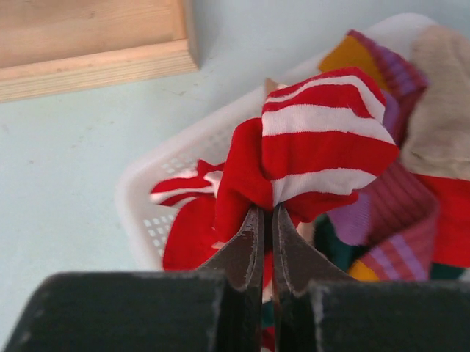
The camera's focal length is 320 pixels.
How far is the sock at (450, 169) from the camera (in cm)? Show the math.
Physical size ≈ 20.9 cm
Endpoints: (432, 26), (463, 267)
Apparent size = √((463 - 432)² + (267 - 26)²) = 243 px
Depth = focal length × physical size / apparent size = 320 × 20.9 / 243 = 27.5 cm
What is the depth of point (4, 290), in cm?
38.1
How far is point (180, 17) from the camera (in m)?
0.364
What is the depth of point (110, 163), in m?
0.397
